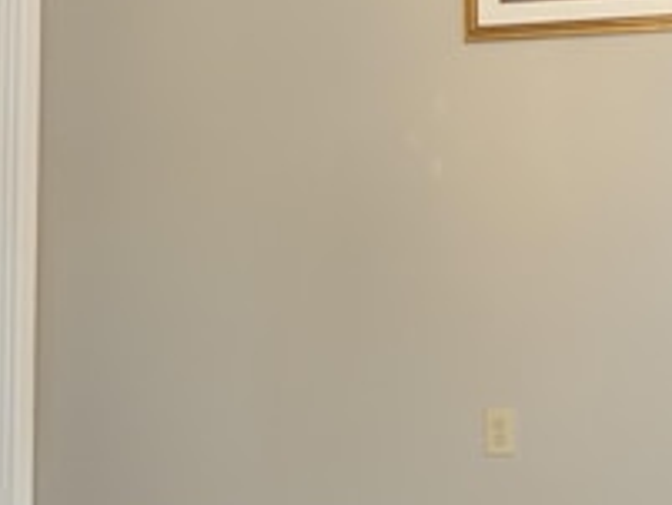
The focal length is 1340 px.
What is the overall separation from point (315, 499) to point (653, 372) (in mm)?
955

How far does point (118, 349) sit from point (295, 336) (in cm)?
52

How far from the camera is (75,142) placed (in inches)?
152

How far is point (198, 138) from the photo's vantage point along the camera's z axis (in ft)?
12.3

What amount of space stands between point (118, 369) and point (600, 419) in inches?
52.4

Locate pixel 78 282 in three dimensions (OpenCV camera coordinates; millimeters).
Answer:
(-699, 79, 3856)

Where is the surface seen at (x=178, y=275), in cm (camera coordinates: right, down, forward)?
(-42, 6, 376)

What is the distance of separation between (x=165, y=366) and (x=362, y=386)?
0.56 m

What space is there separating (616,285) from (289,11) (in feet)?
3.80

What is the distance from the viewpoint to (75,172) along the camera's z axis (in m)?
3.87

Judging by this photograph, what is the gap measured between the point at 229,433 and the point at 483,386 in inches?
28.0

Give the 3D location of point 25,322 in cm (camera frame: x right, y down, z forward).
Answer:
(-84, 19, 385)

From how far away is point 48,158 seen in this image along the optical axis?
3.89 metres

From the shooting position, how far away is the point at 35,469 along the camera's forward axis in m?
3.86

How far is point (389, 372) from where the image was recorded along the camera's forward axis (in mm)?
3555

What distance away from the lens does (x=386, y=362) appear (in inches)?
140

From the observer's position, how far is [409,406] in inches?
139

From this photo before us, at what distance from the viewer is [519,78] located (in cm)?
346
